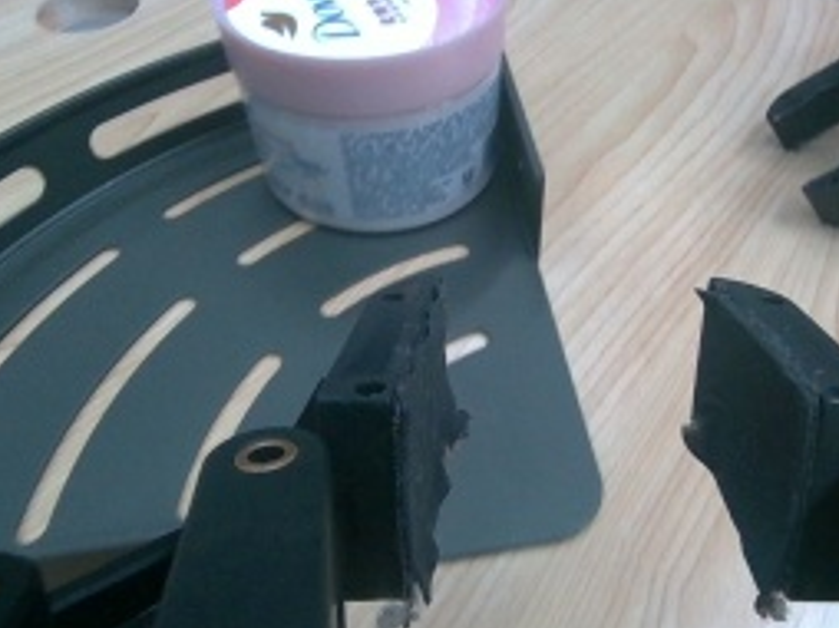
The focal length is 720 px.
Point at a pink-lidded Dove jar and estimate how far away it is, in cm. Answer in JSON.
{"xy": [361, 8], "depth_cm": 22.7}
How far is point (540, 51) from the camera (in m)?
0.352
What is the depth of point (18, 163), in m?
0.239
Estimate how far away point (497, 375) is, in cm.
22.4
